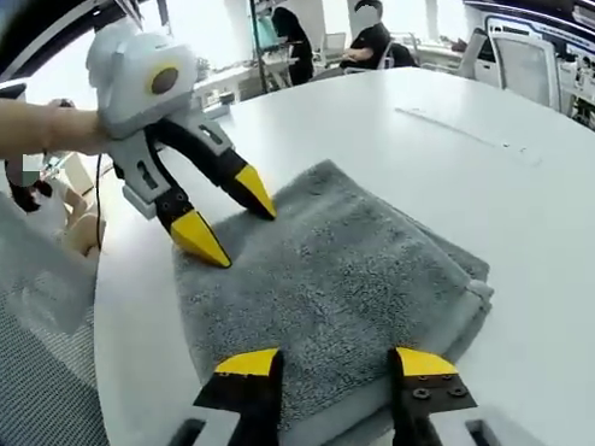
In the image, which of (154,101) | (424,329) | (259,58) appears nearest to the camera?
(424,329)

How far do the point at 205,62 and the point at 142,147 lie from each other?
129.72 inches

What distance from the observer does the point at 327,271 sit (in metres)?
0.15

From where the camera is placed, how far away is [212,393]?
7.2cm

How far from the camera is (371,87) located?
618mm

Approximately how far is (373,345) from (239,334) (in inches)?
2.90

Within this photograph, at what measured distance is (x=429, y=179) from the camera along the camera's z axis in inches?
9.76

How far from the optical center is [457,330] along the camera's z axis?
105 millimetres

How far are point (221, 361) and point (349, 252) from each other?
0.332 ft

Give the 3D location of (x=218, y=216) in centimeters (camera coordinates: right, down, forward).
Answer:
(-8.5, -0.8, 26.6)

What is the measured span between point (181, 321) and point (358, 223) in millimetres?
152

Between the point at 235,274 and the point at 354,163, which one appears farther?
the point at 354,163

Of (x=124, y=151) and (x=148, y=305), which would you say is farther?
(x=148, y=305)

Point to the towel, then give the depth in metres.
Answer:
(328, 282), 0.144 metres

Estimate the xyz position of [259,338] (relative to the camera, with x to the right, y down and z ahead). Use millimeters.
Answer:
(-22, 62, 127)

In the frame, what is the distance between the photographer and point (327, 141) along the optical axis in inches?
14.17

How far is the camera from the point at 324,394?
3.78 inches

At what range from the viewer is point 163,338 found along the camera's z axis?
16.3 centimetres
